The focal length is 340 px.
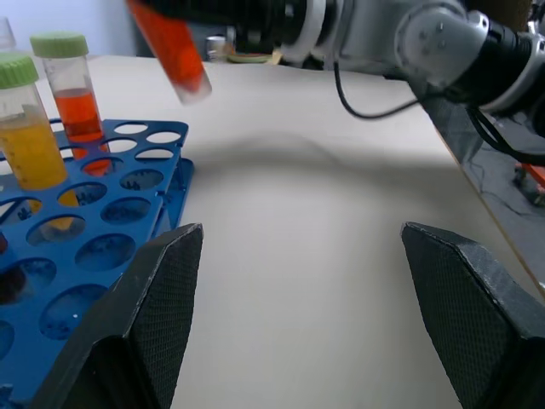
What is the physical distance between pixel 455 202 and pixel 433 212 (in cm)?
2.9

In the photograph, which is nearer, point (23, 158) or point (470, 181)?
point (23, 158)

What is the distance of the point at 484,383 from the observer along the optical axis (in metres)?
0.063

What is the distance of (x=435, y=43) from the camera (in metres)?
0.242

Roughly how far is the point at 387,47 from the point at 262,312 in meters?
0.218

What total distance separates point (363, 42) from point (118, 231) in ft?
0.733

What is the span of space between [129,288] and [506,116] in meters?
0.326

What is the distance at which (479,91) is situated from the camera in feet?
0.874

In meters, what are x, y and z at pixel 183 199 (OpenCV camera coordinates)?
(-0.073, -0.005, 0.275)

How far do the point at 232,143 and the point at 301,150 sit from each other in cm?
7.6

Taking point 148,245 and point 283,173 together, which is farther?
point 283,173

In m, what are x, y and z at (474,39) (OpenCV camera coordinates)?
(0.146, -0.120, 0.240)

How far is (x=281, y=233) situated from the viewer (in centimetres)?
24.9

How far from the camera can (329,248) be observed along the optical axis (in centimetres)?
23.7

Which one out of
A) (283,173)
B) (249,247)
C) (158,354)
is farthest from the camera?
(283,173)

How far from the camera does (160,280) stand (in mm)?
70

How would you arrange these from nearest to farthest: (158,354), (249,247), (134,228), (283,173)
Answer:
1. (158,354)
2. (134,228)
3. (249,247)
4. (283,173)

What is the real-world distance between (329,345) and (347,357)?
0.42 inches

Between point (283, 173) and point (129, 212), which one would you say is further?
point (283, 173)

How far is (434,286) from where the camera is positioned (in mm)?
82

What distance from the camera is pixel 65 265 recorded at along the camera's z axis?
0.162 metres

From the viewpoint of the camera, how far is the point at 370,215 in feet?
0.885

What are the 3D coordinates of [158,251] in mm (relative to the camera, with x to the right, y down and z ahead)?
(-26, 10, 76)
